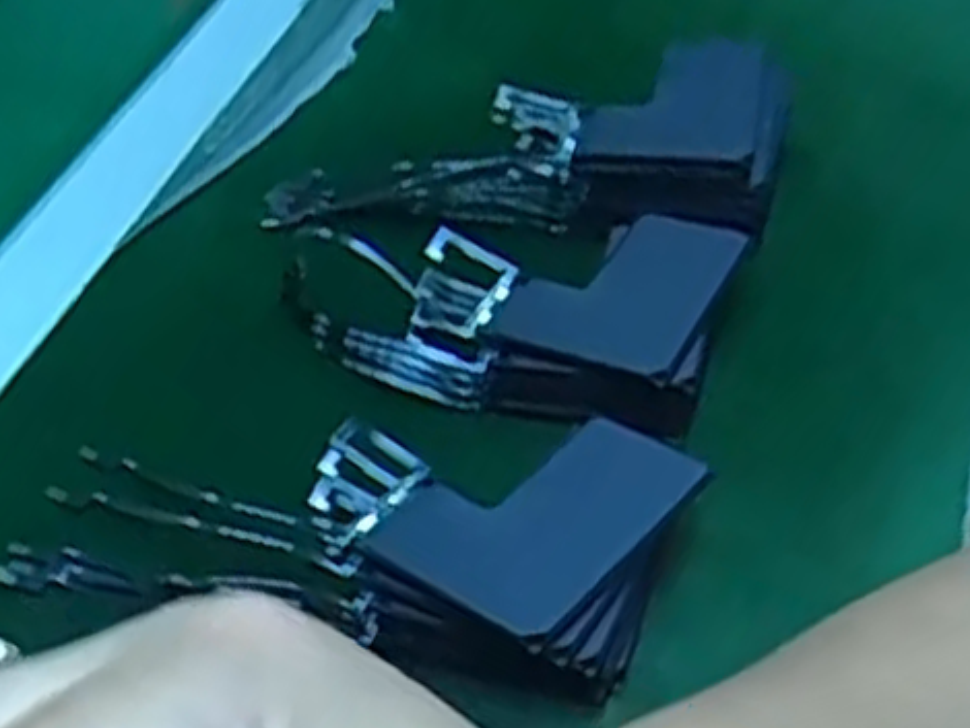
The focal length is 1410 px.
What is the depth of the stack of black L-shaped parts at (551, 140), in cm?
49.7
